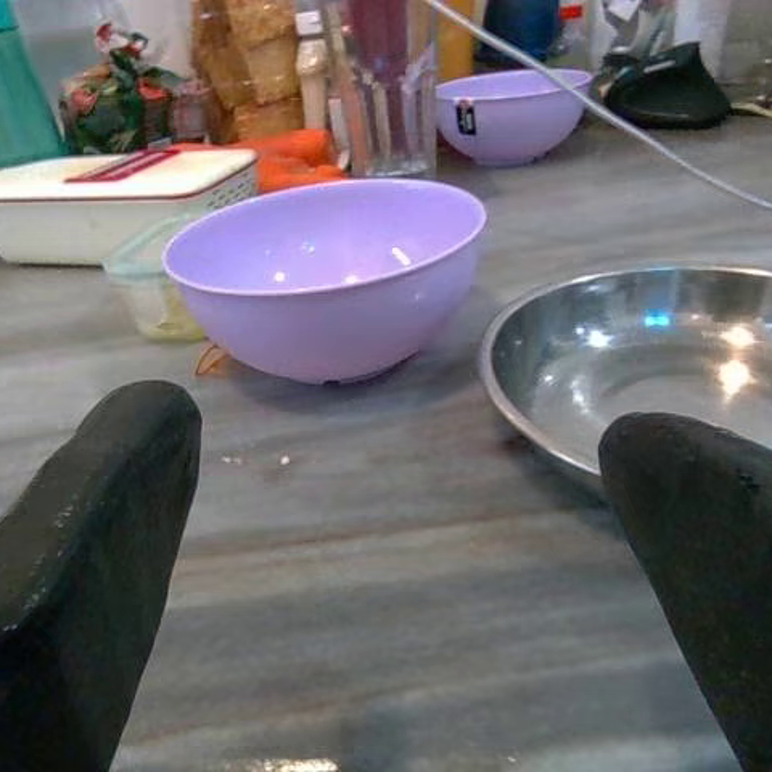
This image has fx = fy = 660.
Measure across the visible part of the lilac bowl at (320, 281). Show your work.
Real size: about 11.5 cm
Edges: (182, 290), (473, 273)
Size in pixels = sqrt((473 - 182)^2 + (290 - 273)^2) = 291 px
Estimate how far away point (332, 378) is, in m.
0.28
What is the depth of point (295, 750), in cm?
15.9
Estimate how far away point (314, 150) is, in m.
0.59
